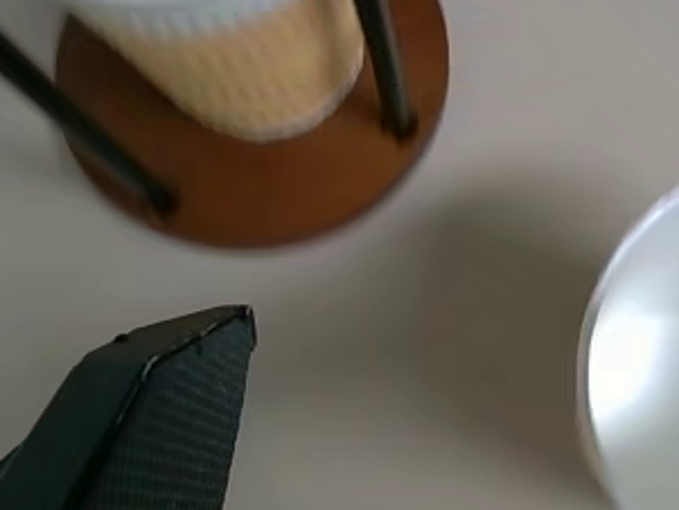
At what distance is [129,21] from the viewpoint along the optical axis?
16.9cm

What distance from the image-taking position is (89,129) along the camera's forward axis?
0.641ft

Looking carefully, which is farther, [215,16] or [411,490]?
[411,490]

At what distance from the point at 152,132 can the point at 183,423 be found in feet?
0.546

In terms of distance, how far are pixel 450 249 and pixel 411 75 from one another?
0.048 metres

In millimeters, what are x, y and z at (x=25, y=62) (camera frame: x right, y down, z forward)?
(-56, -35, 169)

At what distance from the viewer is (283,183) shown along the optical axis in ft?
0.764

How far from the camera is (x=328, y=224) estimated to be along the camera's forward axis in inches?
9.02

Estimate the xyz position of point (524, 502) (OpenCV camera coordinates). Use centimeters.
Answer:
(4.5, 6.1, 21.3)

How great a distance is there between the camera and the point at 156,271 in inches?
9.33

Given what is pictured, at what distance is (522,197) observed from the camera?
0.232 meters

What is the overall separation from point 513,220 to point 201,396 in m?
0.154

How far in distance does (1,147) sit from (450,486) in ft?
0.485

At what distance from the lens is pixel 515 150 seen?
0.772 feet

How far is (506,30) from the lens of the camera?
244mm

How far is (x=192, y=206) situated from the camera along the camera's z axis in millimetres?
235

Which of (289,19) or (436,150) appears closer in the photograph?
(289,19)

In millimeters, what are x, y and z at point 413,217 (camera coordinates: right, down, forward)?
(20, -10, 234)

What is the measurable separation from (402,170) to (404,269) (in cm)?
2.6

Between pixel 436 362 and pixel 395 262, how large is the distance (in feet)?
0.092
